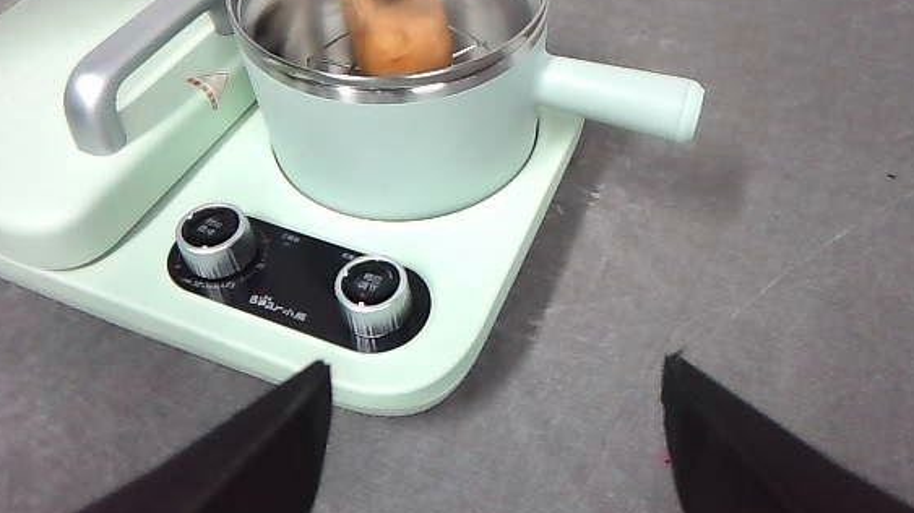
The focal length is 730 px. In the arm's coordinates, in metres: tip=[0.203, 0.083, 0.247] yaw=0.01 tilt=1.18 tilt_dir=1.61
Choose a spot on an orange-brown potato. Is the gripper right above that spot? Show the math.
Orange-brown potato: at (393, 21)
Where the gripper would land: below the picture
Gap right in the picture ≈ -0.055 m
Gap up in the picture ≈ 0.256 m
Picture right, in the arm's axes = (cos(yaw), sin(yaw)) = (cos(0.01), sin(0.01)) = (1.000, 0.010)
Picture up, in the arm's axes = (-sin(yaw), cos(yaw)) = (-0.010, 1.000)
Move = gap right · picture right + gap up · picture up = -0.055 · (1.000, 0.010) + 0.256 · (-0.010, 1.000) = (-0.058, 0.255) m
Goal = tip + move = (0.203, 0.083) + (-0.058, 0.255) = (0.145, 0.338) m
Distance to move = √((-0.058)² + 0.255²) = 0.262 m
Lined up (within 0.02 m)? 0.262 ≥ 0.02, so no
